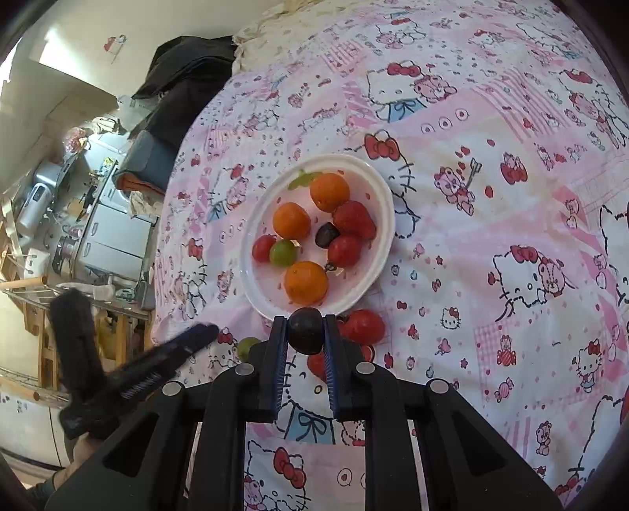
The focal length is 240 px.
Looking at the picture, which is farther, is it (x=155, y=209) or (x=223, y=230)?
(x=155, y=209)

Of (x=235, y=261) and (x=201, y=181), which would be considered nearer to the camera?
(x=235, y=261)

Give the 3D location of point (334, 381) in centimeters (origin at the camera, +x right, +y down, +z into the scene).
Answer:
(1.0, 4.0, 7.4)

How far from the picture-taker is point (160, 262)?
45.0 centimetres

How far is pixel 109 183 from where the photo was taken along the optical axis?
2028 millimetres

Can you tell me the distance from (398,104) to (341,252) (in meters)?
0.198

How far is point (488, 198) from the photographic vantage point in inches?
6.17

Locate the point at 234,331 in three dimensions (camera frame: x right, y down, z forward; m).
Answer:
(-0.086, 0.087, 0.283)

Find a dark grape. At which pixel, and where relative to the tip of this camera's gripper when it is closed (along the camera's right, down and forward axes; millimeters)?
(306, 330), offset (0, -4, -18)

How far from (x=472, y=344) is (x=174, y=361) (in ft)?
0.725

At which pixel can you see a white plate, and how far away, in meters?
[387, 212], 0.207 meters

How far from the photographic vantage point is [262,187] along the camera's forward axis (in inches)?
13.20

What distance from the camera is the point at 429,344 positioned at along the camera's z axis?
0.162 meters

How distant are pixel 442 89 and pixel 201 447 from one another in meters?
0.345

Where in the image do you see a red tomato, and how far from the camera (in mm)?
[364, 326], 186 mm

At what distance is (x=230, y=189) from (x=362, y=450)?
0.395 m

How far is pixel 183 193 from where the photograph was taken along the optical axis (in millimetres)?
466

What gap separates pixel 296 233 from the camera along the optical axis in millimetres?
268

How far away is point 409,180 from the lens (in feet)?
0.685

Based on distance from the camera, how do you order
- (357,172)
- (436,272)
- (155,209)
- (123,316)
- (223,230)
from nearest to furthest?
(436,272)
(357,172)
(223,230)
(155,209)
(123,316)
